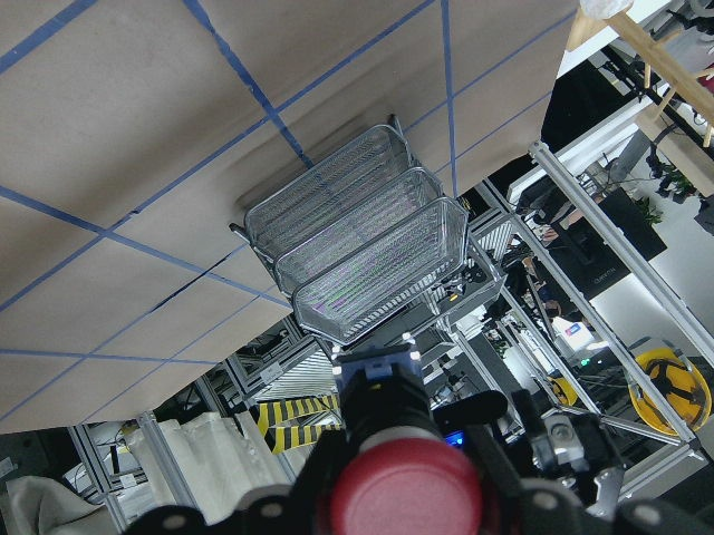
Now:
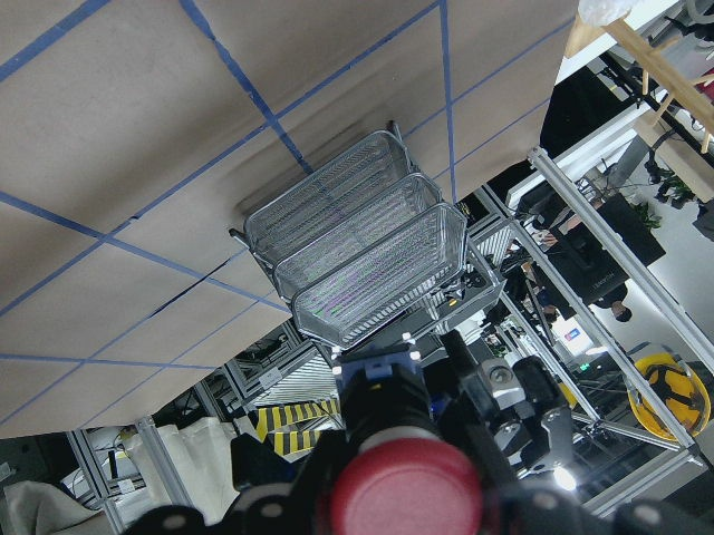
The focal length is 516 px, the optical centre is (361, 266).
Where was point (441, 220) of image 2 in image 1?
[442, 214]
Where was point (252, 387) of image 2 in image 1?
[253, 382]
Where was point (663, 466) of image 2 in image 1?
[663, 461]
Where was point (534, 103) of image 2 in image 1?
[536, 96]
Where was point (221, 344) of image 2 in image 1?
[222, 340]
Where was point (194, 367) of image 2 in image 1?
[195, 362]
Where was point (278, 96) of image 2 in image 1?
[278, 89]
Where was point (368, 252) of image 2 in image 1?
[369, 246]
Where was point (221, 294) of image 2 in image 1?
[222, 289]
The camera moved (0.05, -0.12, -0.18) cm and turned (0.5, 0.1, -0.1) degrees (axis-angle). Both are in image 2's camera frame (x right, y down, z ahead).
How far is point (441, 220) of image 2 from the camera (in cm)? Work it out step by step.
Match in image 1: (442, 214)
Lens distortion: small
Corrected for the turn = (442, 214) rotated by (-0.5, -0.1, 0.1) degrees = (441, 219)
Shift in y = 219 - 220 = -1 px, too small to triangulate
Depth: about 73.5 cm
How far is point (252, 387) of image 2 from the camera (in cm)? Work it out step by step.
Match in image 1: (253, 382)
Lens distortion: small
Corrected for the turn = (253, 382) rotated by (-0.5, -0.1, 0.1) degrees = (252, 387)
Shift in x = 252 - 252 = 0 px, too small to triangulate
Depth: about 198.4 cm
